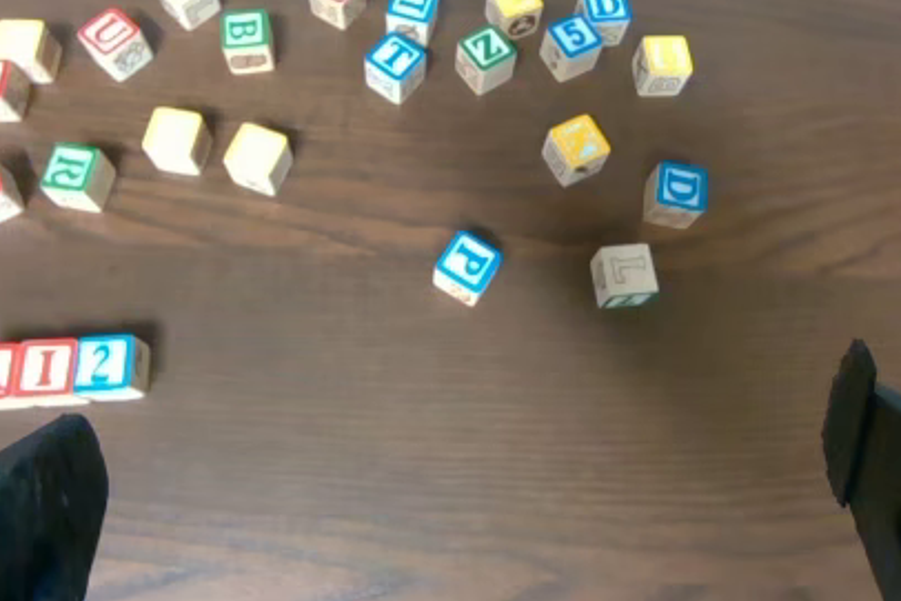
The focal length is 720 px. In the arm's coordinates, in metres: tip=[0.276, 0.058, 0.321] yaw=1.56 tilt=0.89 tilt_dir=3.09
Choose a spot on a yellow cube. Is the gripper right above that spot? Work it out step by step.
Yellow cube: at (515, 3)
Spot straight below the gripper: (419, 533)
Error right in the picture ≈ 0.056 m
Error up in the picture ≈ 0.335 m
Picture right, in the arm's axes = (cos(yaw), sin(yaw)) = (cos(1.56), sin(1.56)) = (0.011, 1.000)
Picture up, in the arm's axes = (-sin(yaw), cos(yaw)) = (-1.000, 0.011)
Move = error right * picture right + error up * picture up = 0.056 * (0.011, 1.000) + 0.335 * (-1.000, 0.011) = (-0.334, 0.060) m
New position = tip + move = (0.276, 0.058) + (-0.334, 0.060) = (-0.058, 0.118) m
Distance to move = sqrt((-0.334)^2 + 0.060^2) = 0.339 m
Lined up (within 0.02 m)? 0.339 >= 0.02, so no
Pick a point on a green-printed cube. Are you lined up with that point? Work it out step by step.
Green-printed cube: at (76, 180)
Spot straight below the gripper: (419, 533)
Error right in the picture ≈ -0.210 m
Error up in the picture ≈ 0.188 m
Picture right, in the arm's axes = (cos(yaw), sin(yaw)) = (cos(1.56), sin(1.56)) = (0.011, 1.000)
Picture up, in the arm's axes = (-sin(yaw), cos(yaw)) = (-1.000, 0.011)
Move = error right * picture right + error up * picture up = -0.210 * (0.011, 1.000) + 0.188 * (-1.000, 0.011) = (-0.190, -0.208) m
New position = tip + move = (0.276, 0.058) + (-0.190, -0.208) = (0.086, -0.150) m
Distance to move = sqrt((-0.190)^2 + (-0.208)^2) = 0.282 m
Lined up (within 0.02 m)? 0.282 >= 0.02, so no
